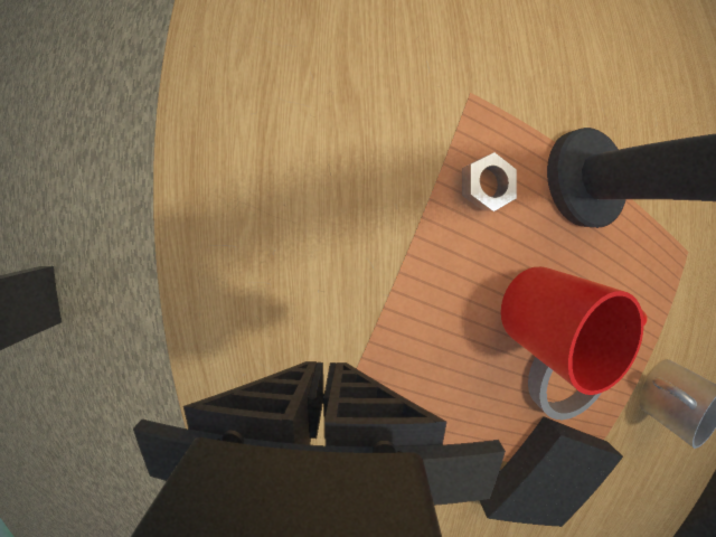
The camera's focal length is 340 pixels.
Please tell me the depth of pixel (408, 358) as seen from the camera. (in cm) about 27.1 centimeters
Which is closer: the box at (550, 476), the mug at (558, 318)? the mug
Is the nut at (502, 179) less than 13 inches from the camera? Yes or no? yes
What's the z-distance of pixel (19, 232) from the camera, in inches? about 40.9 inches
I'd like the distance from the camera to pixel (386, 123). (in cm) about 24.2 centimeters
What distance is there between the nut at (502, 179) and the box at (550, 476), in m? about 0.297 meters
